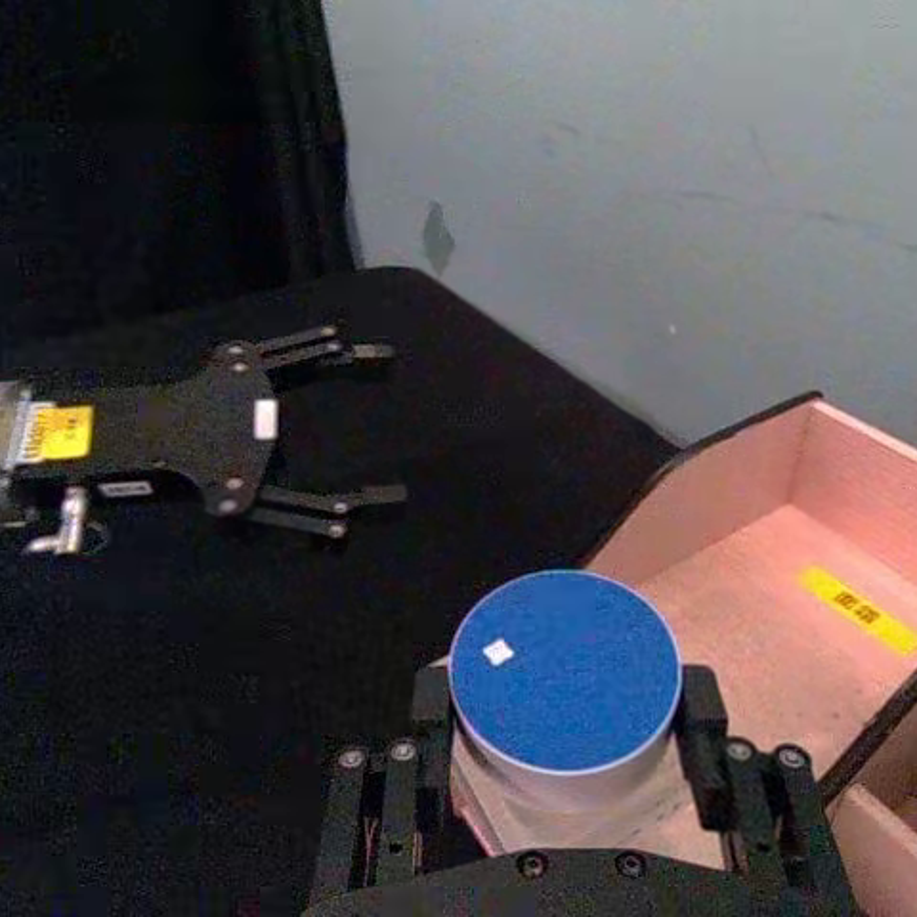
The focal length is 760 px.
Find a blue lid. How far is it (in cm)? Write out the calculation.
Location: (566, 677)
Edge pixels: (449, 671), (679, 671)
Size in the image = 679 - 449 = 230 px
Actual size ≈ 4.5 cm
Depth = focal length · actual size / size in the image = 760 · 4.5 / 230 = 14.9 cm
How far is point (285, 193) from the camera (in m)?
0.849
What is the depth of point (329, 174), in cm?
87.6
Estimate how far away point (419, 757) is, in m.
0.137
